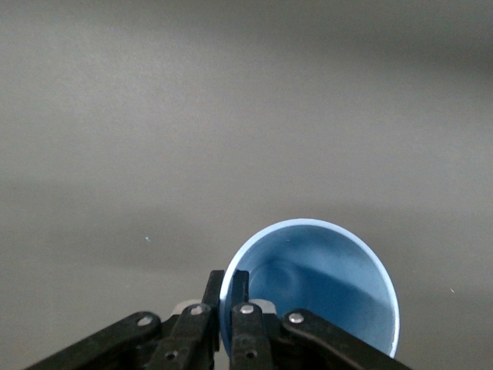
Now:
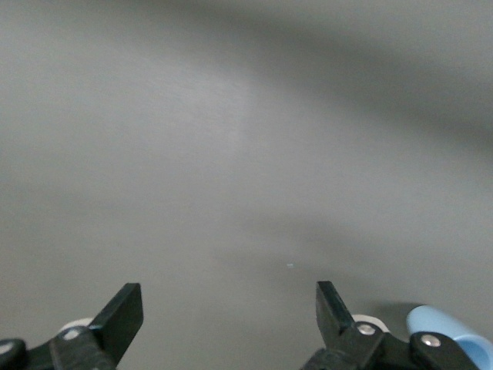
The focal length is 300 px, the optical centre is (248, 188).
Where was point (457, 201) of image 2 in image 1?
[325, 129]
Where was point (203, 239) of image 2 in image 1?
[37, 224]
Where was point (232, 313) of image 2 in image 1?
[92, 307]
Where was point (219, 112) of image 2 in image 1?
[17, 65]
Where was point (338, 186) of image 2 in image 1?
[180, 134]
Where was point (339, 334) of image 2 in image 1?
on the gripper
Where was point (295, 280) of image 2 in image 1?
[156, 256]
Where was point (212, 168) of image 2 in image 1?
[26, 136]
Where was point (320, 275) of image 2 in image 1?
[183, 245]
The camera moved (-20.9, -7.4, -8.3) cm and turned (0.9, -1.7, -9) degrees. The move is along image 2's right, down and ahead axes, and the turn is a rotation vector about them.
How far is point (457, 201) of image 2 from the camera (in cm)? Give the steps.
Match in image 1: (325, 129)
Lens distortion: small
With the camera's turn undone = (325, 129) rotated by (-0.9, 1.7, 9) degrees = (342, 147)
Disparity in x = 342 - 457 = -115 px
Pixels from centre = 342 - 248 = 94 px
Depth = (focal length · move right - pixels from centre · move ahead) / disparity = (300 · (-20.9) - 94 · (-8.3)) / (-115) = (-6270 - (-780.2)) / (-115) = -5489.8 / (-115) = 47.7 cm
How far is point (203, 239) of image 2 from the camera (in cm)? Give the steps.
Match in image 1: (37, 224)
Lens distortion: small
With the camera's turn undone = (37, 224) rotated by (-0.9, 1.7, 9) degrees = (46, 196)
Disparity in x = 46 - 203 = -157 px
Pixels from centre = 46 - 248 = -202 px
Depth = (focal length · move right - pixels from centre · move ahead) / disparity = (300 · (-20.9) - (-202) · (-8.3)) / (-157) = (-6270 - 1676.6) / (-157) = -7946.6 / (-157) = 50.6 cm
